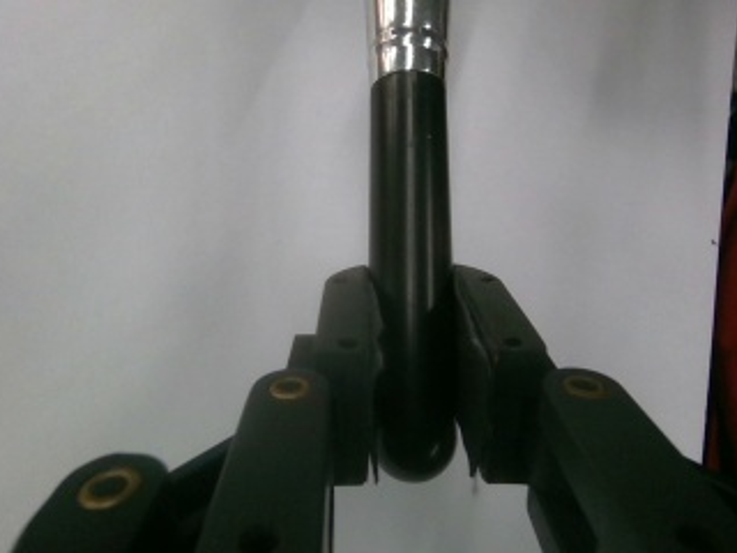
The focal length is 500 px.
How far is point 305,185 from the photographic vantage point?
0.178 metres

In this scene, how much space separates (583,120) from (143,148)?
0.578ft

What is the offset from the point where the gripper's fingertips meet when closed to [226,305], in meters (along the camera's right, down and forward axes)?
(-0.053, 0.001, 0.042)

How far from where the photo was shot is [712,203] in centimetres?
20.7

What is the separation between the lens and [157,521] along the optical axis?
2.20 inches

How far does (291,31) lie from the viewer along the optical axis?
205 mm

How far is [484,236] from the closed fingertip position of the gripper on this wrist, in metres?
0.080

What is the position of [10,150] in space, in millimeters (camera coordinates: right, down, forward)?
(-119, -42, 163)

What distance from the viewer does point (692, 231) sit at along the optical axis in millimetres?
200

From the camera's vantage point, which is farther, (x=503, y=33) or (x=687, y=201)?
(x=503, y=33)

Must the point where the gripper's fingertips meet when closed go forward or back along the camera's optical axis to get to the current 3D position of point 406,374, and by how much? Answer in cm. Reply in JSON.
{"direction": "back", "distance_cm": 2.3}

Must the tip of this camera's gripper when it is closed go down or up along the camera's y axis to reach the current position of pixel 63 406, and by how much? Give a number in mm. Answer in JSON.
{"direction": "down", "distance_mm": 29}

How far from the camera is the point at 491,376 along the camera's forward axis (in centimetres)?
7.4

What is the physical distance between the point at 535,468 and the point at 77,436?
12.2 cm

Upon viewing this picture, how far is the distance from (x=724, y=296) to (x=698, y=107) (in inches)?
3.68

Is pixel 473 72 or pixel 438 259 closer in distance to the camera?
pixel 438 259

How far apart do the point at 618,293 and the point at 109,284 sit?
17.4 centimetres

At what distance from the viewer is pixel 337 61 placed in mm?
202

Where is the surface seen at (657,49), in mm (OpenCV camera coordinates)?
(140, -110, 241)

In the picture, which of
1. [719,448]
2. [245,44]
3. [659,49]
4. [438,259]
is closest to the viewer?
[438,259]

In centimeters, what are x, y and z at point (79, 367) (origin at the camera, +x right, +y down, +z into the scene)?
(-8.3, 2.6, 14.2)

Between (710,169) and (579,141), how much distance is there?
61mm

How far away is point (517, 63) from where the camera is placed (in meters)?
0.220

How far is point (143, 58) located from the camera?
0.611 feet

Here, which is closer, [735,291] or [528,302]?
[528,302]

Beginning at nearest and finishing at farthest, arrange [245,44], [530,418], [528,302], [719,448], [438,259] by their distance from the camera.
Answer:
[530,418]
[438,259]
[528,302]
[245,44]
[719,448]

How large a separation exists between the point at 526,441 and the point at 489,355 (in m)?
0.014
